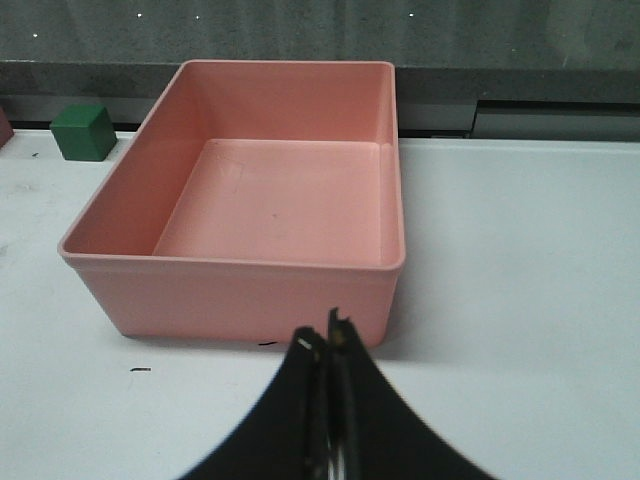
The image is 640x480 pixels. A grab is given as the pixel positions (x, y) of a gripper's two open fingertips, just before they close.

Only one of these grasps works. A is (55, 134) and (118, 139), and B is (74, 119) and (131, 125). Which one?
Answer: A

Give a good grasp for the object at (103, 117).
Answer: [[50, 141], [120, 133]]

